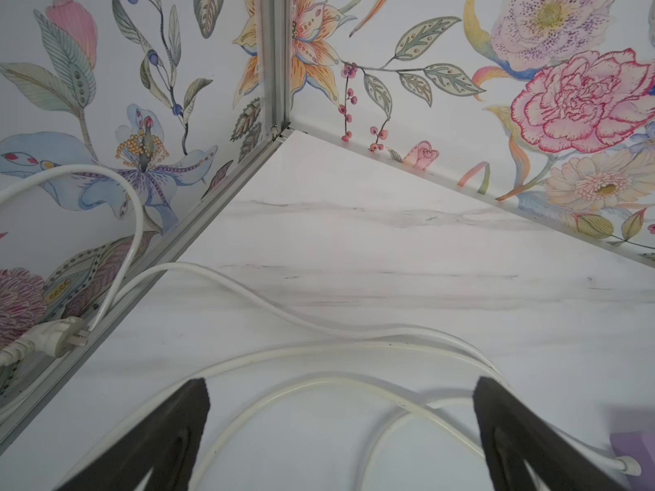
Going by depth from the camera, is point (357,449) the nearer one relative to point (103,458)? -> no
Is point (606,107) nearer than 60 cm to the camera or not? -> yes
Okay, how far behind point (49,311) does point (240,63) sit? Reply in plain English. -> About 12.2 cm.
Distance from camera to point (637,450): does it exceed 10 cm? -> yes
